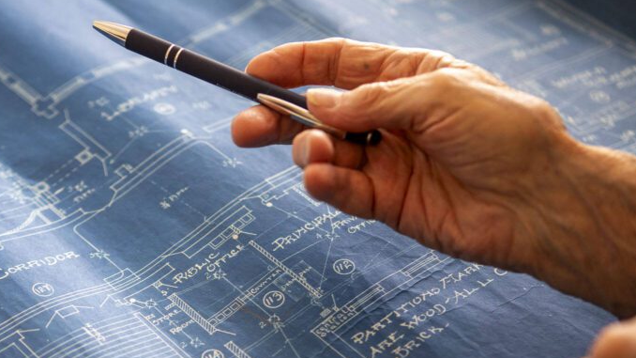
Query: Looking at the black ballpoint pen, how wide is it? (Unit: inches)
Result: ~0.4 in
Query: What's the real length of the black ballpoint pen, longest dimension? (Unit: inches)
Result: ~5.2 in
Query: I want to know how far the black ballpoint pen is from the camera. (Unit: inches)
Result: ~22.1 in
